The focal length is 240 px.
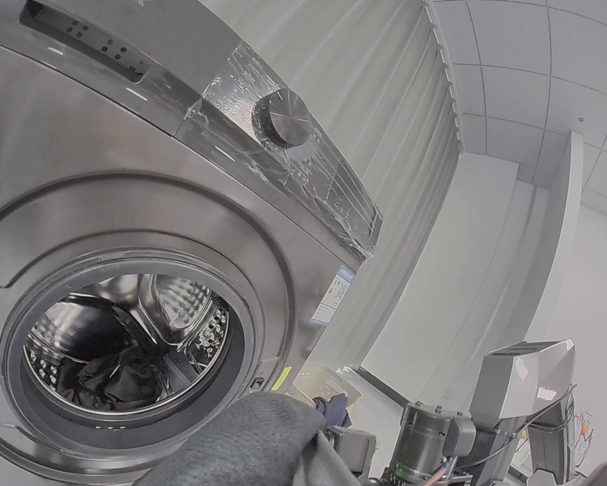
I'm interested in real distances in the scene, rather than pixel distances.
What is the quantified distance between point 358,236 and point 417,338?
2.180m

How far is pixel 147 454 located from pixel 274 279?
1.117 ft

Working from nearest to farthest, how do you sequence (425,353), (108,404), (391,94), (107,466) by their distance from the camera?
(107,466) < (108,404) < (391,94) < (425,353)

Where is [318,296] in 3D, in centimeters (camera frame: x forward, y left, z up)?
(38.0, -2.5, -8.5)

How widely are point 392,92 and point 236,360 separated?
4.972 ft

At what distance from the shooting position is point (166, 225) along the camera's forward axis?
0.200 metres

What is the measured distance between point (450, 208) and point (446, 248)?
0.441 metres

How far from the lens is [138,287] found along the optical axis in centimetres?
42.7

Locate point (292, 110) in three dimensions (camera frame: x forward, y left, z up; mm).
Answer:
(229, 8, 133)

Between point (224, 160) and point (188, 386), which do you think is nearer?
point (224, 160)

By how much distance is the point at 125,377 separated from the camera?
1.017ft

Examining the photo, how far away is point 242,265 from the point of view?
0.273 m

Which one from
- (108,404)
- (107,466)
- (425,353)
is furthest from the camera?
(425,353)

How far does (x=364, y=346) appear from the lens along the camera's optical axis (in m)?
2.144

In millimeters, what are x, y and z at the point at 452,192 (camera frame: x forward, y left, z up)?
(2416, -1616, 584)

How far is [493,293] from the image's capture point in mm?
1919

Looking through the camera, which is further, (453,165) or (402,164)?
(453,165)

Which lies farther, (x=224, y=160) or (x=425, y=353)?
(x=425, y=353)

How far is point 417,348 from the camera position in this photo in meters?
2.054

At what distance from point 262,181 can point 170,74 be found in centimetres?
12.9

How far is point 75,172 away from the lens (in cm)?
12.7

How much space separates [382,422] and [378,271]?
1.121 m

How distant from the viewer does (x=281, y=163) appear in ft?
0.807
